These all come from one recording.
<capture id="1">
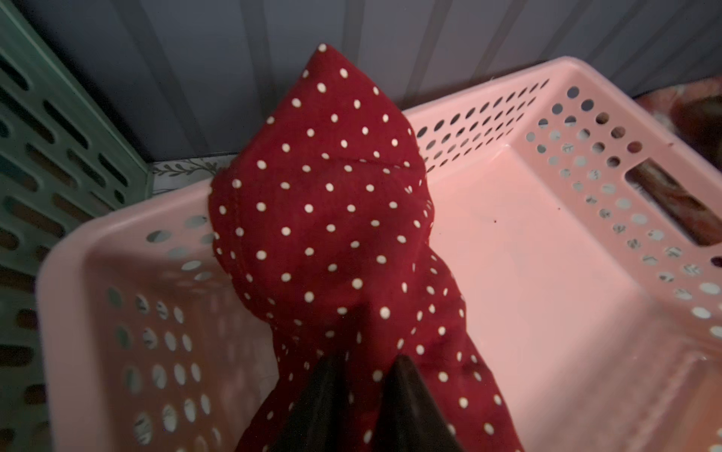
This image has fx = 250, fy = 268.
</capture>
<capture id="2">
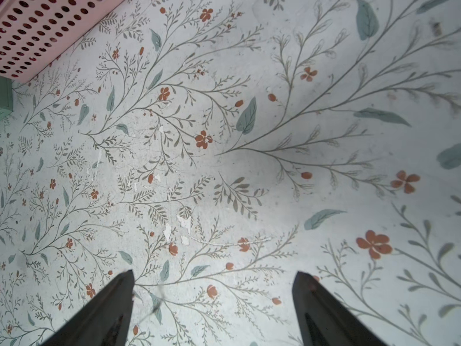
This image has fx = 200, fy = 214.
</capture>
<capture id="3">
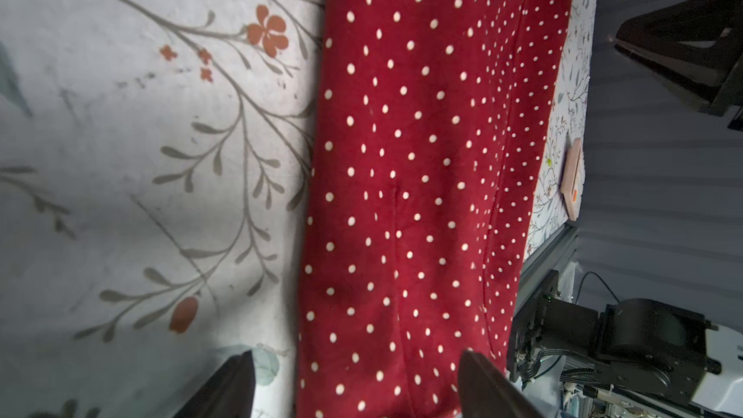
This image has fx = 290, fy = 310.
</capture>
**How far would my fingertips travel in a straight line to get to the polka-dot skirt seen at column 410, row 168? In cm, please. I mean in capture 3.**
8.8

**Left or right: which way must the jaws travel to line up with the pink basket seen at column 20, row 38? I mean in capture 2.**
left

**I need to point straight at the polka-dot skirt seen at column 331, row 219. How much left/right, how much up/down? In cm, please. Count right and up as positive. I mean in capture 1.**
(-1.0, +4.8)

